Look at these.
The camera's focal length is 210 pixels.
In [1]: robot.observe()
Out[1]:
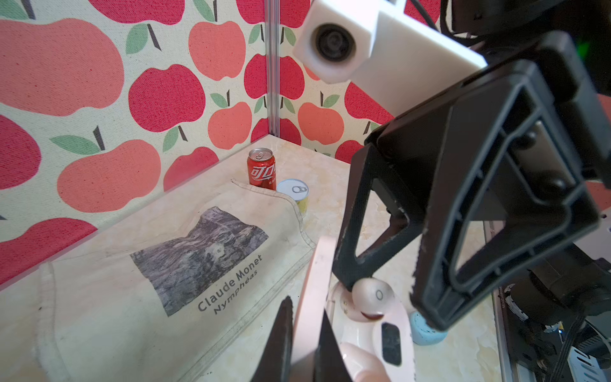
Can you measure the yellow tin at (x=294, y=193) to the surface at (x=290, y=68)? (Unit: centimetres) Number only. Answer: 48.3
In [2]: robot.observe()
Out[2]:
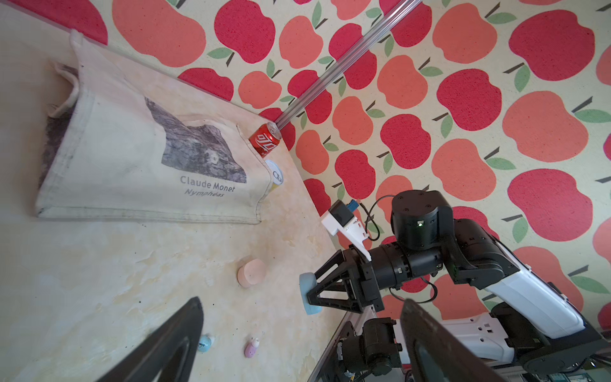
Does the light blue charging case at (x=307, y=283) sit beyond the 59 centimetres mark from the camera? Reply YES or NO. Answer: NO
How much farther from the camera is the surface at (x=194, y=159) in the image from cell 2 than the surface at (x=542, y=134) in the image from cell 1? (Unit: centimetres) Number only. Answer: 28.9
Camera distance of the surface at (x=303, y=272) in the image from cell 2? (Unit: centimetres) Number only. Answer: 57.2
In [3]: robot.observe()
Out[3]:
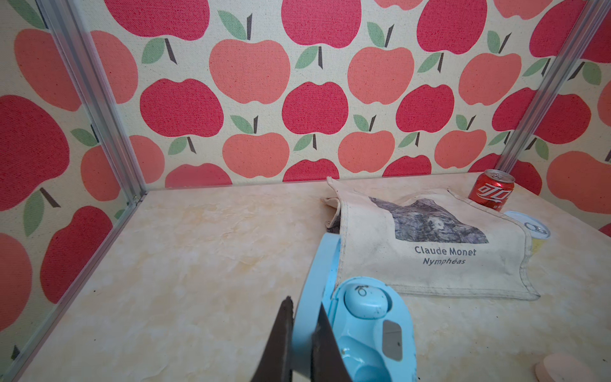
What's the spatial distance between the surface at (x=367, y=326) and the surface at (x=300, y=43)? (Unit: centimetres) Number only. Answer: 56.4
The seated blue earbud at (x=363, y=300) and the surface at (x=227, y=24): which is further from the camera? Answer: surface at (x=227, y=24)
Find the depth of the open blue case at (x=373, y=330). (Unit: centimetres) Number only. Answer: 9.0
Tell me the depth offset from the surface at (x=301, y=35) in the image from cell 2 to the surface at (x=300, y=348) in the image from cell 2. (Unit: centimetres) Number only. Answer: -24.6
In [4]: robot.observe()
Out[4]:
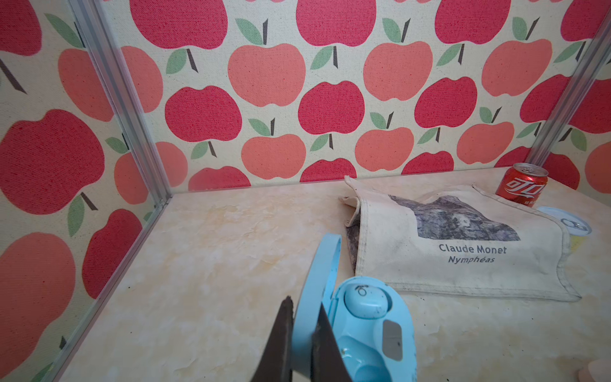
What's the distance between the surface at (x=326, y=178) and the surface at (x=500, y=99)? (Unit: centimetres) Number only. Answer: 55.9
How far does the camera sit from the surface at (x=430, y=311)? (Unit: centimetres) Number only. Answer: 33.0
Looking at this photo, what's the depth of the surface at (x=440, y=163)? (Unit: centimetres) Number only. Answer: 71.1
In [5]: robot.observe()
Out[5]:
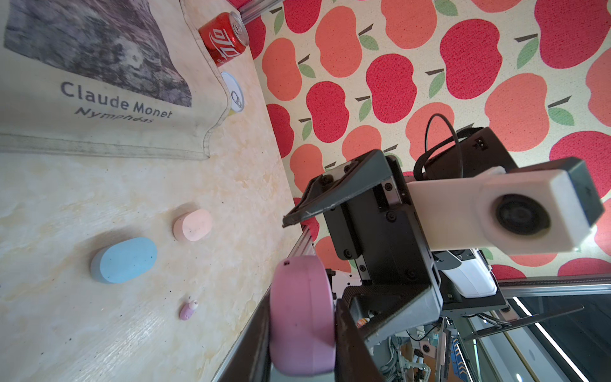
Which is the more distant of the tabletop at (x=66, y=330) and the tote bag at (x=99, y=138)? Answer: tote bag
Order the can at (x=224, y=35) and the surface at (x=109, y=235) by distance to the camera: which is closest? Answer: surface at (x=109, y=235)
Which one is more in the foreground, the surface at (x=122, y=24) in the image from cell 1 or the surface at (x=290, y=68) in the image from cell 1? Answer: surface at (x=122, y=24) in the image from cell 1
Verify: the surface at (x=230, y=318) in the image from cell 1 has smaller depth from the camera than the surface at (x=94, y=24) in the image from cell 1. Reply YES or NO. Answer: YES
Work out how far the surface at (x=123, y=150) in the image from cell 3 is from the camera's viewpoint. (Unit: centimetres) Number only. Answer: 52.7
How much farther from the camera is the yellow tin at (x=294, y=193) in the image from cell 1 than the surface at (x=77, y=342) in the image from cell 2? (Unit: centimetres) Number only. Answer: 25.9
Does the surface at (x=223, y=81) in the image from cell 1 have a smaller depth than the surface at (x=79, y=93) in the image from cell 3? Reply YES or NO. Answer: NO
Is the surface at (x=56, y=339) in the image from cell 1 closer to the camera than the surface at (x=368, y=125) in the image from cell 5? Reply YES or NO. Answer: YES
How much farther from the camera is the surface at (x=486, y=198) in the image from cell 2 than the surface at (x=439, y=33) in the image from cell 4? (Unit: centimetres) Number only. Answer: 10.1
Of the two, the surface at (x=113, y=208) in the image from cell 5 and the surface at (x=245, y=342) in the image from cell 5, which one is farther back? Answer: surface at (x=113, y=208) in the image from cell 5
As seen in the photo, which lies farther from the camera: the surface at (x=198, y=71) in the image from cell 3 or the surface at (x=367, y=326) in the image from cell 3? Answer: surface at (x=198, y=71) in the image from cell 3
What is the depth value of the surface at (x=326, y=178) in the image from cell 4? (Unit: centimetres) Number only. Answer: 68.6
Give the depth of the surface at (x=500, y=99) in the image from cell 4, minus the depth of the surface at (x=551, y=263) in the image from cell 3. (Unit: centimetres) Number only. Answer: 20.2
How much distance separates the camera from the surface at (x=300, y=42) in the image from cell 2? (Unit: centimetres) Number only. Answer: 70.2
